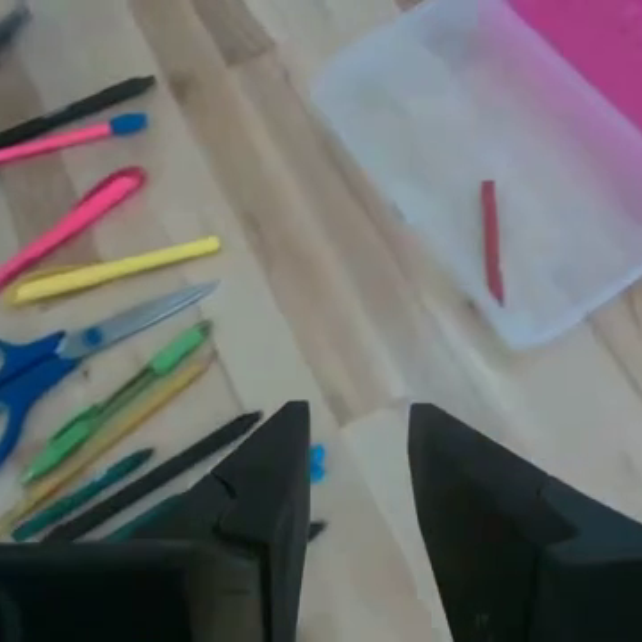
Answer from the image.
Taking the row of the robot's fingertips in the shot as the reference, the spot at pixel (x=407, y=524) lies below it.
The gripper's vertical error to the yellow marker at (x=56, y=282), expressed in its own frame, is 45 millimeters down.
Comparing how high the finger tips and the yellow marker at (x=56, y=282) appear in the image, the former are lower.
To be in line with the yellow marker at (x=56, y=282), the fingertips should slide 165 millimeters left.
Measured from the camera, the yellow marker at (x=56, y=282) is 359 millimeters away.
